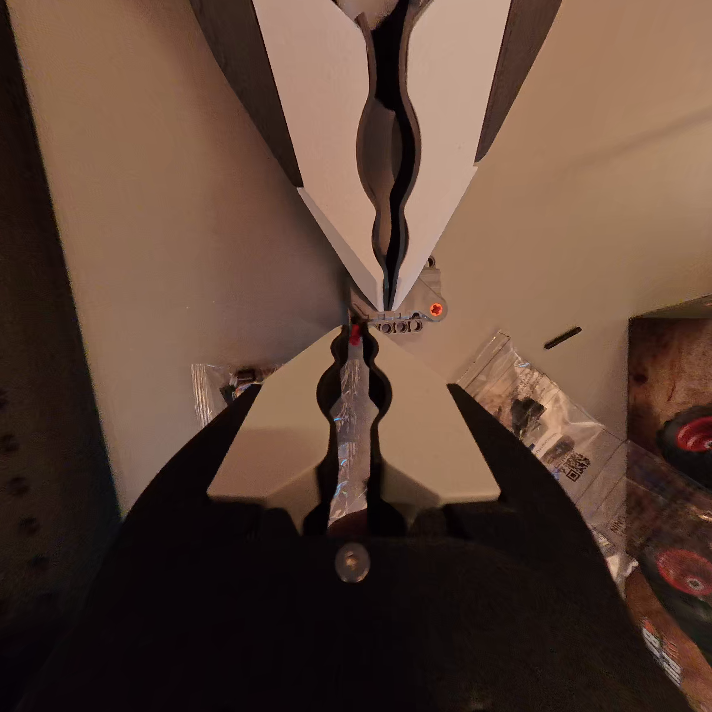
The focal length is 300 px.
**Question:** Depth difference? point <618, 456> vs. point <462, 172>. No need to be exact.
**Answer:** approx. 7 cm

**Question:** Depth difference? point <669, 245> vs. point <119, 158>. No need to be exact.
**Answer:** approx. 4 cm

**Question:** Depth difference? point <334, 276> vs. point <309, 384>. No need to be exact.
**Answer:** approx. 7 cm

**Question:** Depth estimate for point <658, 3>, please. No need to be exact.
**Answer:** approx. 16 cm

